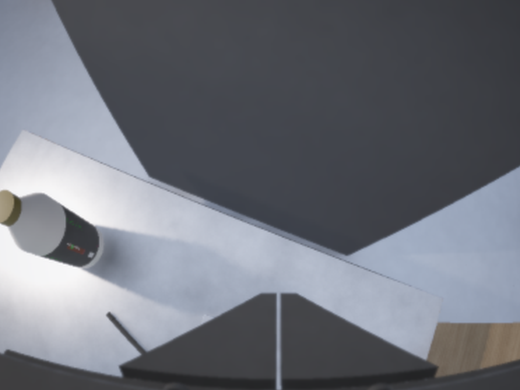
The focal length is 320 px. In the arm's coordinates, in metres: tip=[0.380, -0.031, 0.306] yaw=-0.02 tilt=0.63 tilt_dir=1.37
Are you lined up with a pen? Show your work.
Pen: at (125, 333)
Where the gripper would land, going straight down: (248, 303)
Error right in the picture ≈ -0.152 m
Error up in the picture ≈ -0.045 m
Picture right, in the arm's axes = (cos(yaw), sin(yaw)) = (cos(-0.02), sin(-0.02)) = (1.000, -0.020)
Picture up, in the arm's axes = (-sin(yaw), cos(yaw)) = (0.020, 1.000)
Move = error right * picture right + error up * picture up = -0.152 * (1.000, -0.020) + (-0.045) * (0.020, 1.000) = (-0.153, -0.042) m
Goal = tip + move = (0.380, -0.031) + (-0.153, -0.042) = (0.227, -0.073) m
Length of the move = sqrt((-0.153)^2 + (-0.042)^2) = 0.159 m
Lined up (within 0.02 m)? 0.159 >= 0.02, so no
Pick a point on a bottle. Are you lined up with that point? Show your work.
Bottle: at (48, 228)
Where the gripper would land, going straight down: (248, 303)
Error right in the picture ≈ -0.197 m
Error up in the picture ≈ 0.055 m
Picture right, in the arm's axes = (cos(yaw), sin(yaw)) = (cos(-0.02), sin(-0.02)) = (1.000, -0.020)
Picture up, in the arm's axes = (-sin(yaw), cos(yaw)) = (0.020, 1.000)
Move = error right * picture right + error up * picture up = -0.197 * (1.000, -0.020) + 0.055 * (0.020, 1.000) = (-0.196, 0.059) m
Goal = tip + move = (0.380, -0.031) + (-0.196, 0.059) = (0.184, 0.028) m
Length of the move = sqrt((-0.196)^2 + 0.059^2) = 0.205 m
Lined up (within 0.02 m)? 0.205 >= 0.02, so no
